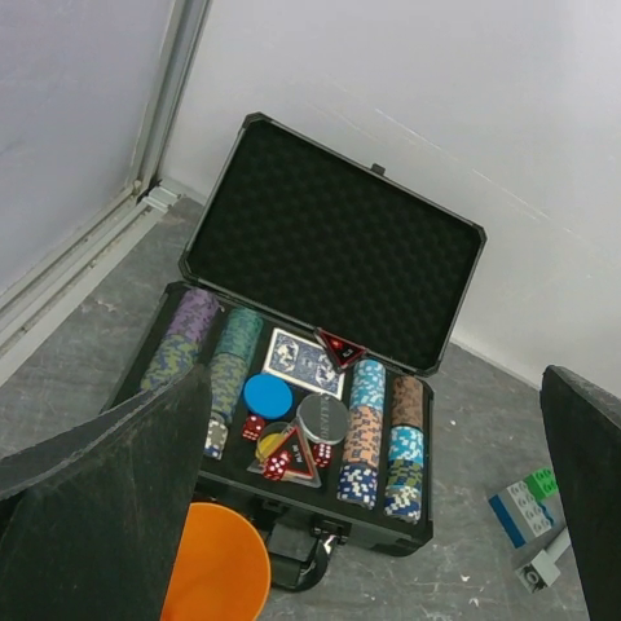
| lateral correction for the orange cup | Left |
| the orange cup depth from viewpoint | 14.6 in |
